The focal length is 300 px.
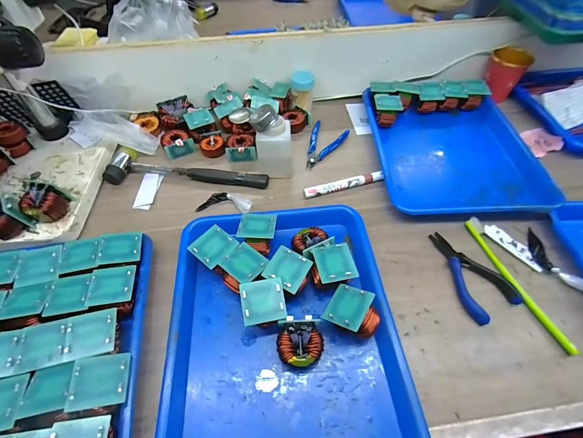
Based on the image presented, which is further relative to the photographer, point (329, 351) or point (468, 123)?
point (468, 123)

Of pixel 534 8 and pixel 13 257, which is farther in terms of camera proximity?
pixel 534 8

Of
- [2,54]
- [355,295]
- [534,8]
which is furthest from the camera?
[534,8]

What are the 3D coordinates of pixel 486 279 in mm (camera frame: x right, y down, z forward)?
(253, 78, 386)

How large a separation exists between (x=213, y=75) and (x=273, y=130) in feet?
0.752

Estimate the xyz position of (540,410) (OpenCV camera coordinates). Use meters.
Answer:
(0.252, 0.194, 0.301)

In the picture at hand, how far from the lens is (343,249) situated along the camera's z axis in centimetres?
36.4

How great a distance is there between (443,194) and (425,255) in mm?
135

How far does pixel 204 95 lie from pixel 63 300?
1.426 ft

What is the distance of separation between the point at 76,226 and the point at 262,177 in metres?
0.280

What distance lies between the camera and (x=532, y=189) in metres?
0.468

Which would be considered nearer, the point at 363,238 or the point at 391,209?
the point at 363,238

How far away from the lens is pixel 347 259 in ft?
1.172

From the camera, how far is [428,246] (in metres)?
0.418

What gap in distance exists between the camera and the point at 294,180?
50.7 cm

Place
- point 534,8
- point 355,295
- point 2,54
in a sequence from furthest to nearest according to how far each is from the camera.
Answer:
point 534,8, point 2,54, point 355,295

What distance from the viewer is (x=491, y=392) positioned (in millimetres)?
312

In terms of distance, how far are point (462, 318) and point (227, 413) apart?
29.0 centimetres

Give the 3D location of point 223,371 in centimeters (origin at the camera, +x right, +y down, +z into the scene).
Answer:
(-7.4, 16.7, 32.5)

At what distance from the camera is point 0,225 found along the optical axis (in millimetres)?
386

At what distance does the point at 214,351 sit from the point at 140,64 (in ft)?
1.695

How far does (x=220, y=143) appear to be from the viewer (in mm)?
534

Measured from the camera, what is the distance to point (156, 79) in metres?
0.572
